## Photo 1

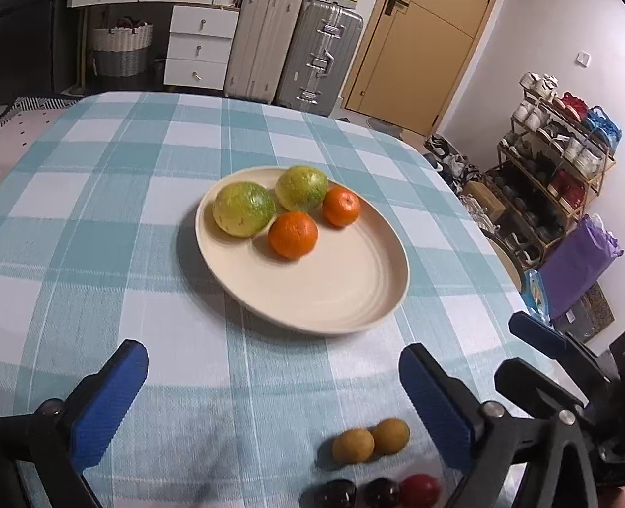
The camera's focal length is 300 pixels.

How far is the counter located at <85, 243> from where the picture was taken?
201 mm
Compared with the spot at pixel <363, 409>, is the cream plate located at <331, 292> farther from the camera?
Yes
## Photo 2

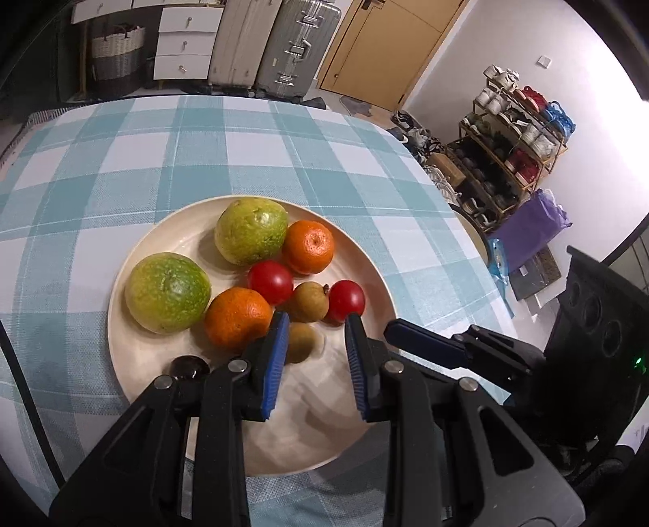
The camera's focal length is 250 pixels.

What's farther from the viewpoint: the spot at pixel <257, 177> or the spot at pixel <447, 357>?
The spot at pixel <257, 177>
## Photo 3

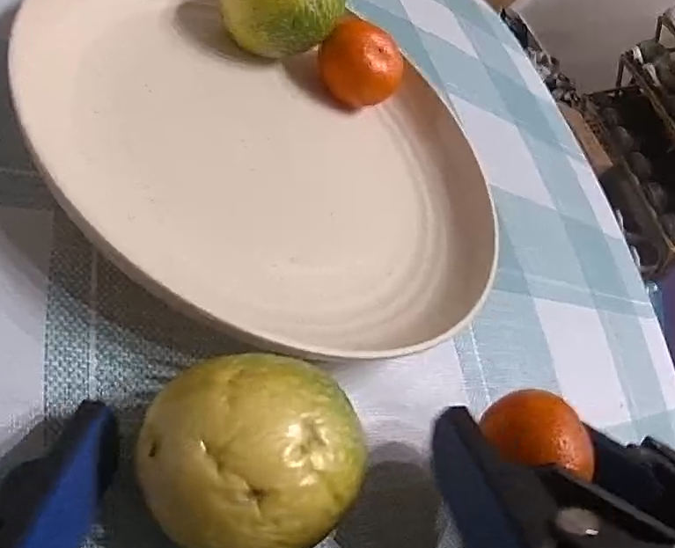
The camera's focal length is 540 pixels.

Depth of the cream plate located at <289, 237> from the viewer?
183 mm
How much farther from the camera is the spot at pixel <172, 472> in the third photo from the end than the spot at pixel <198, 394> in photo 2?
59 mm
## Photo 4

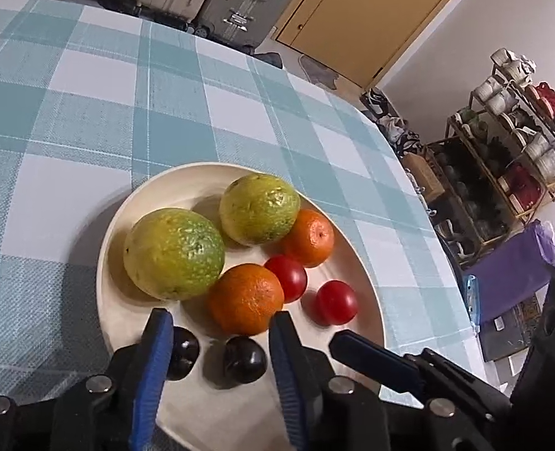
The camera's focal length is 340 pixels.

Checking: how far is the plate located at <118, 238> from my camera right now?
162 mm
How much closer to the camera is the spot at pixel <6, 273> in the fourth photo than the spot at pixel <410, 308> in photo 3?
60 mm
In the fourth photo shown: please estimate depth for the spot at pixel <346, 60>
2245 mm
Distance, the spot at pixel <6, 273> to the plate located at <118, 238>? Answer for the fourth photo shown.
65 mm
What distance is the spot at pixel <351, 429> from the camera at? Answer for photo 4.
65 mm
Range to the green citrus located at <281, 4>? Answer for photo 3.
192 mm
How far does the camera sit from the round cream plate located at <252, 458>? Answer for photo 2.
102 mm
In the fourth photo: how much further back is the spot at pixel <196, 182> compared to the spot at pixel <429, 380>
56 mm
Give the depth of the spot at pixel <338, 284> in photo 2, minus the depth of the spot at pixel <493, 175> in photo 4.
-1244 mm
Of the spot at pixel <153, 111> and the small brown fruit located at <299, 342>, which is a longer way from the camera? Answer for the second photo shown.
The spot at pixel <153, 111>
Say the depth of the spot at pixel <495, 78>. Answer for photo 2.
993 mm
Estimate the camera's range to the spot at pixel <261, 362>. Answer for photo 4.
169 mm
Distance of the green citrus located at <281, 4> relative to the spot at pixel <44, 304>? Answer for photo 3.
143 mm
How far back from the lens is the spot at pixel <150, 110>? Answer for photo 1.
383 mm
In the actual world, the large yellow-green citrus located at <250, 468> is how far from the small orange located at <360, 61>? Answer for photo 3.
182 mm
